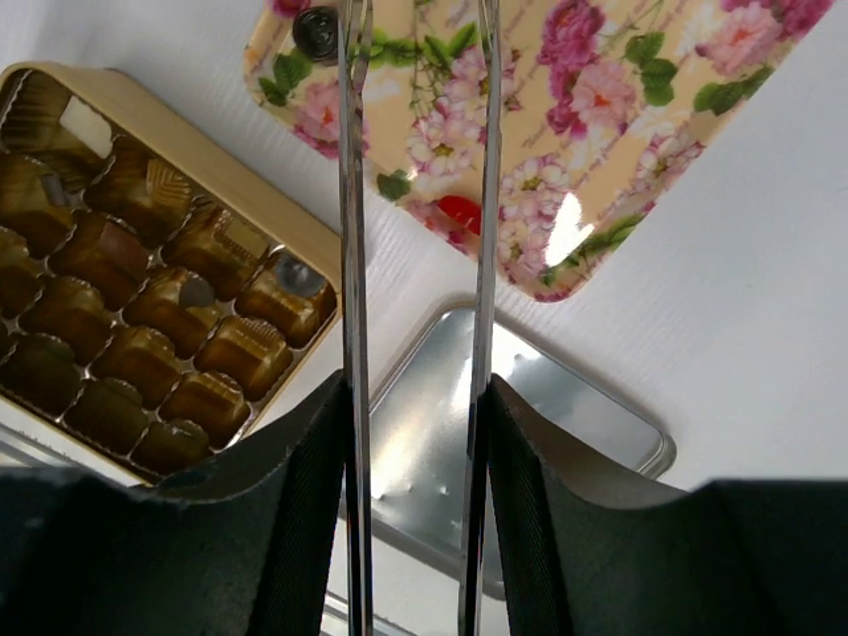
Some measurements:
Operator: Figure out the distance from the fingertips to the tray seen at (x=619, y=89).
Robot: approx. 0.199 meters
